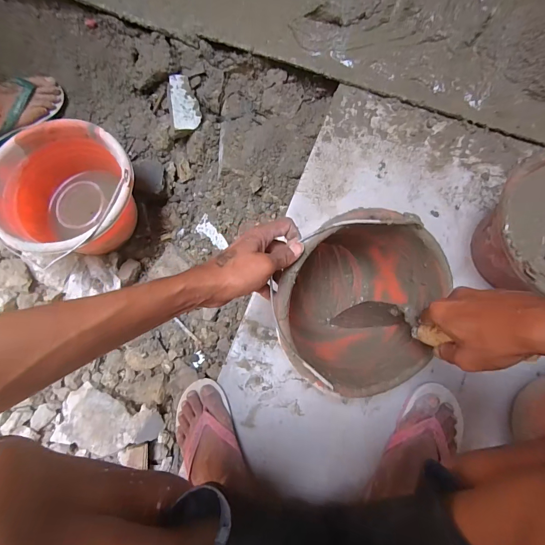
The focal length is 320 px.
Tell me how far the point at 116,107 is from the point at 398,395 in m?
0.83

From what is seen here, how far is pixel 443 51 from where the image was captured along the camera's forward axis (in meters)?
0.64

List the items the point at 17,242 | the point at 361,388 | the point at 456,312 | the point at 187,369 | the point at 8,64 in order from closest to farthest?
the point at 456,312
the point at 361,388
the point at 17,242
the point at 187,369
the point at 8,64

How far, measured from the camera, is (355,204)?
62.6 centimetres

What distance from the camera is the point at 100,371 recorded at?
0.64m

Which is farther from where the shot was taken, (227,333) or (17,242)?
(227,333)

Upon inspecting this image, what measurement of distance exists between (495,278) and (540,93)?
372mm

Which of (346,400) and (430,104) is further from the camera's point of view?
(430,104)

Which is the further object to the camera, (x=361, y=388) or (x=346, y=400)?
(x=346, y=400)

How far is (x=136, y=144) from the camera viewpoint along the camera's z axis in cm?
70.7

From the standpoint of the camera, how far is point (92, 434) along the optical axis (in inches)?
22.95

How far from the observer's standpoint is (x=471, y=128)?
2.095ft

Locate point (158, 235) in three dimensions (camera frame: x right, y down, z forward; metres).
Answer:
(-0.247, -0.079, 0.689)

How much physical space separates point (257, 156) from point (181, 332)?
0.40 m

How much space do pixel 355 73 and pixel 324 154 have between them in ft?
0.59

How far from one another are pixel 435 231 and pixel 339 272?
205 mm

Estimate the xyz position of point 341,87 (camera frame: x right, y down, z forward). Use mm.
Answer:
(138, -377, 665)

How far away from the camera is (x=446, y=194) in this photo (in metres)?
0.62

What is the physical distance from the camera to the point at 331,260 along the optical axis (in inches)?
22.45

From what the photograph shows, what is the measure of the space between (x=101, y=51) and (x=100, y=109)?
0.14 metres

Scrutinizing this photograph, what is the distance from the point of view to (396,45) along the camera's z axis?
65.0 cm

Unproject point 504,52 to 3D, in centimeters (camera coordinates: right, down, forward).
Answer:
(42.3, -40.2, 61.0)

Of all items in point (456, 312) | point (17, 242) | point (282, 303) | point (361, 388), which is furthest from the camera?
point (17, 242)
